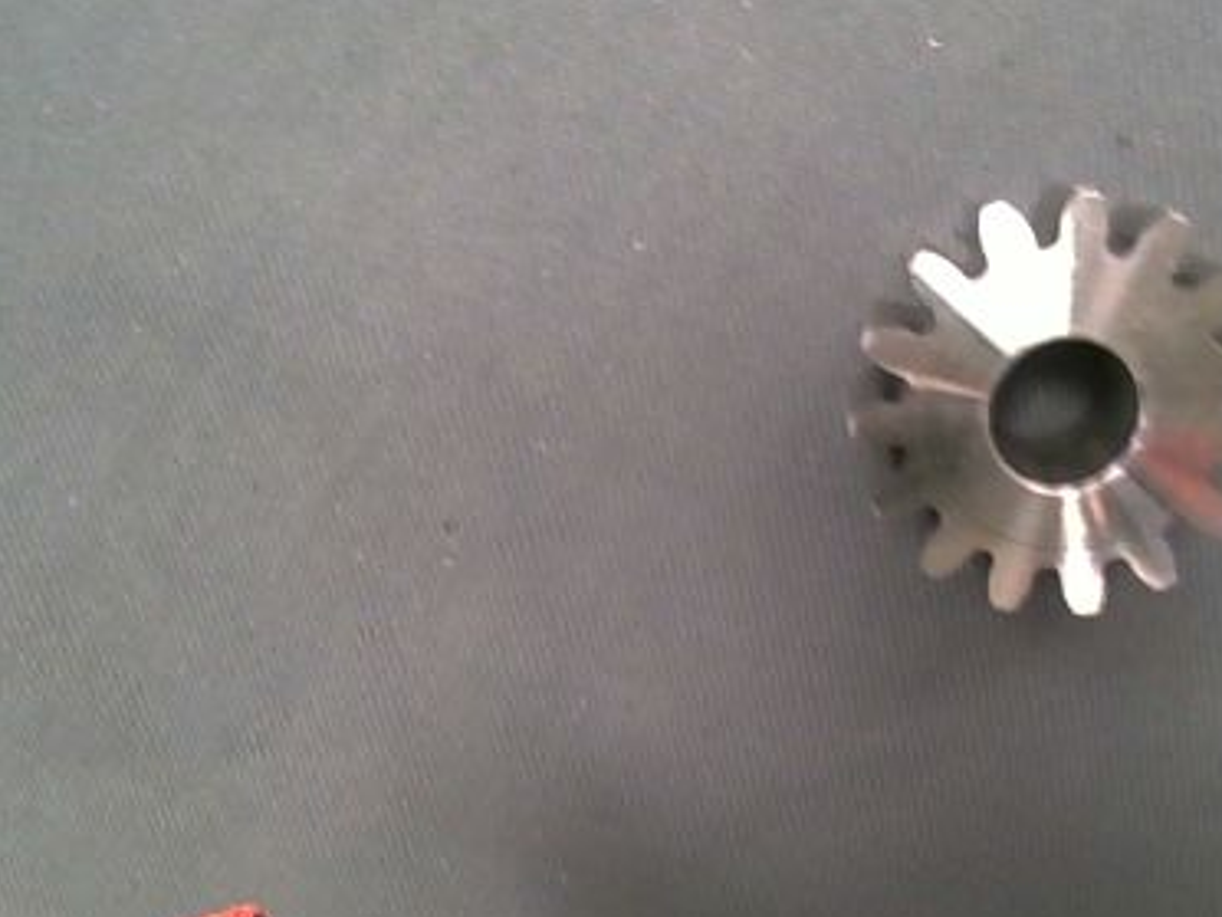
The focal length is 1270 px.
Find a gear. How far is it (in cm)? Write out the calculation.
Location: (1052, 415)
Endpoints: (995, 205), (1125, 564)
Span in pixels = sqrt((1125 - 995)^2 + (564 - 205)^2) = 382 px
True span: about 3.7 cm
Depth = focal length * true span / span in pixels = 1270 * 3.7 / 382 = 12.3 cm
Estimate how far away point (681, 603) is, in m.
0.157
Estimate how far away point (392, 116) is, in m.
0.139
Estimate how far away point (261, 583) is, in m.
0.159
